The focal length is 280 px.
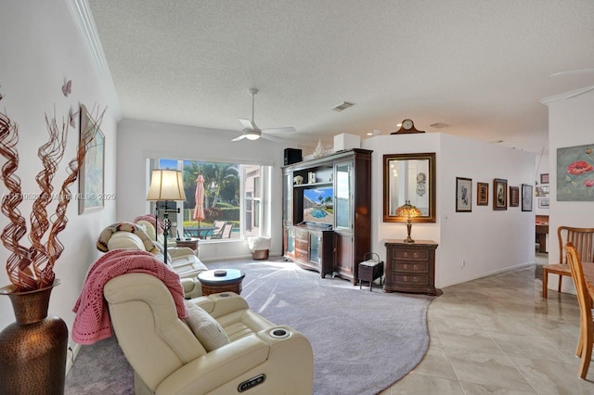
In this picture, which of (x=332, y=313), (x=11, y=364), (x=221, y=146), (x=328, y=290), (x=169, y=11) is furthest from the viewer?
(x=221, y=146)

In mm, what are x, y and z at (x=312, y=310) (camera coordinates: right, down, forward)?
(183, 1350, 3373)

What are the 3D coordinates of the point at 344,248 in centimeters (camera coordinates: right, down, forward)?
(80, 84, 470)

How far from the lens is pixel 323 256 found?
4828 millimetres

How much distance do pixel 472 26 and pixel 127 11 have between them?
282 centimetres

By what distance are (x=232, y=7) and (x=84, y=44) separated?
1.42 metres

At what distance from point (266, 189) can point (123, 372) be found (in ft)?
15.8

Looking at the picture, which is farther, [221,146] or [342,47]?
[221,146]

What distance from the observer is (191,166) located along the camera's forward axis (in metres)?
5.98

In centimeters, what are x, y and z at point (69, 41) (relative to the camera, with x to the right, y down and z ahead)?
(-172, -118, 213)

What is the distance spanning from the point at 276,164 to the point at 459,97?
391 centimetres

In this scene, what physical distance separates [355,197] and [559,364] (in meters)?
2.84

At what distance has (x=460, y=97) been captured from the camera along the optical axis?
154 inches

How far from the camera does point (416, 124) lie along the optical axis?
17.3 feet

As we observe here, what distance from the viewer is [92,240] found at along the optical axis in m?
2.99

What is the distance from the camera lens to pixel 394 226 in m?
4.47

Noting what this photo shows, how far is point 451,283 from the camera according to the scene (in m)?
4.40

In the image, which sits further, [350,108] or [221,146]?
[221,146]

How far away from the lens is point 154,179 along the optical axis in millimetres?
2777

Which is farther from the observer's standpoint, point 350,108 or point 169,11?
point 350,108

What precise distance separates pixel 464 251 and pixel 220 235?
4779 mm

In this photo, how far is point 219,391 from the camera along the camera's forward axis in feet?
3.94

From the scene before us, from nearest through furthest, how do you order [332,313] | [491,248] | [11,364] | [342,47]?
[11,364] < [342,47] < [332,313] < [491,248]
